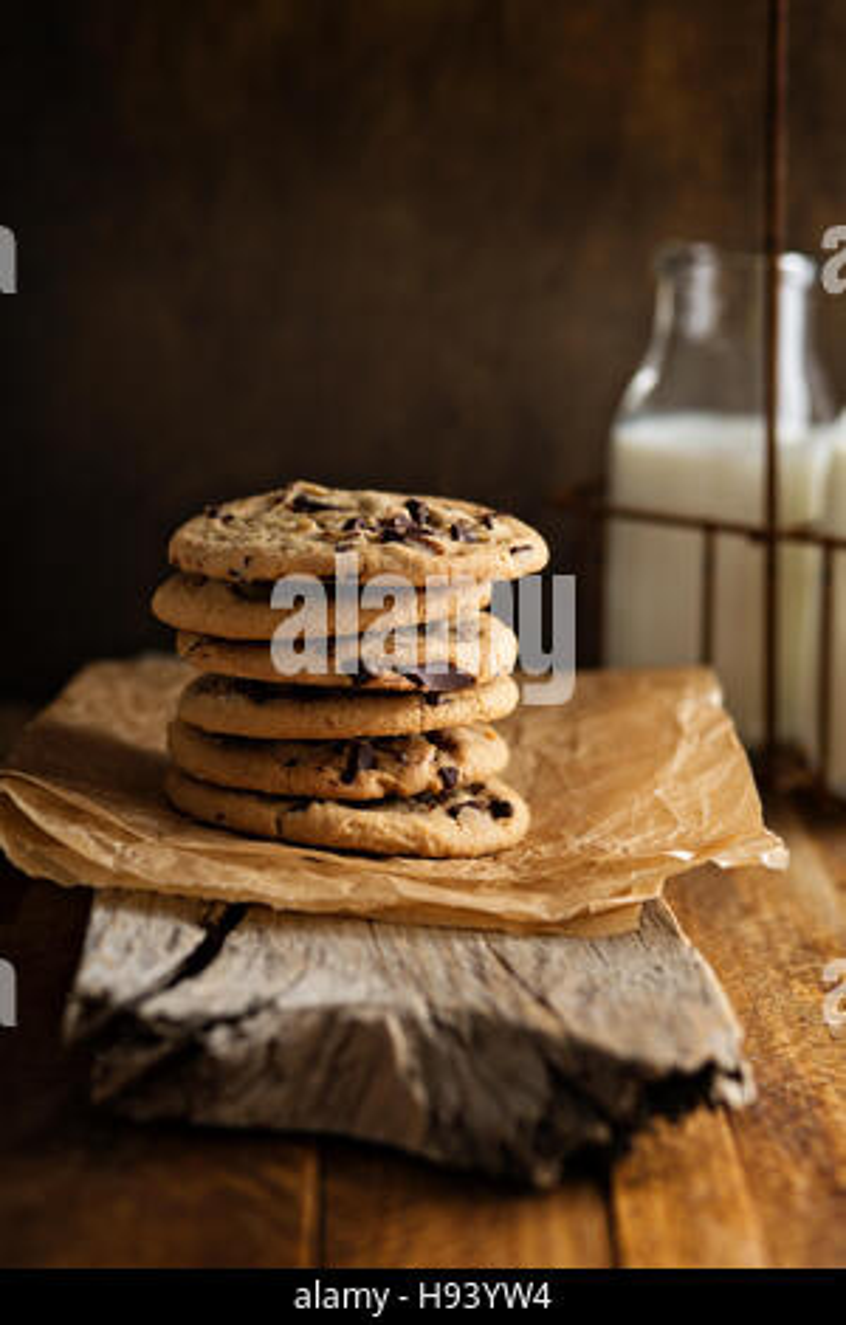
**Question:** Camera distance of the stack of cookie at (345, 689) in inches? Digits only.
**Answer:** 24.1

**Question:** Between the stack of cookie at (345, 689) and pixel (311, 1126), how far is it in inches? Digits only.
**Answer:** 5.0

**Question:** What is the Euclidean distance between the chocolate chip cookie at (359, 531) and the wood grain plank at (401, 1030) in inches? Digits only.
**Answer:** 5.6

